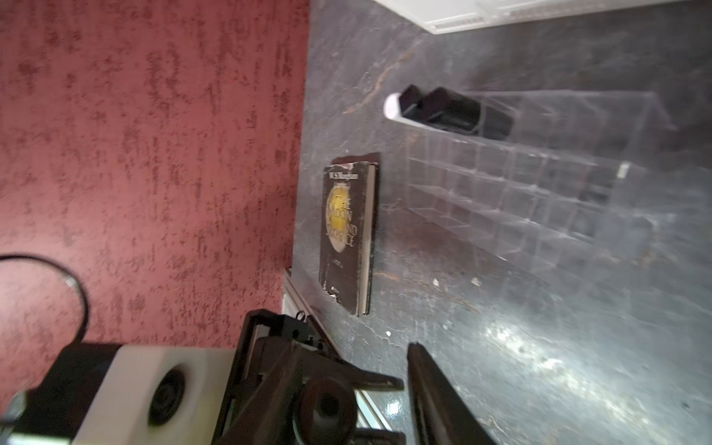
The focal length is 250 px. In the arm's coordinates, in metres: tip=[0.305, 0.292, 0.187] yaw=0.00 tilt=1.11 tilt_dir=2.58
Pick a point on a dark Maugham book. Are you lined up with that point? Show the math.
Dark Maugham book: pixel (349, 180)
Going straight down, the gripper lands at: (557, 298)
Gap right in the image ≈ -0.255 m
Gap up in the image ≈ 0.117 m
Image right, in the arm's axes = (cos(yaw), sin(yaw)) = (cos(0.00), sin(0.00)) = (1.000, 0.000)
Image up, in the arm's axes = (-sin(yaw), cos(yaw)) = (0.000, 1.000)
Move = gap right * image right + gap up * image up = -0.255 * (1.000, 0.000) + 0.117 * (0.000, 1.000) = (-0.255, 0.117) m
Target = tip + move = (0.305, 0.292) + (-0.255, 0.117) = (0.050, 0.409) m
Length of the move = sqrt((-0.255)^2 + 0.117^2) = 0.281 m
Lined up (within 0.02 m)? 0.281 >= 0.02, so no
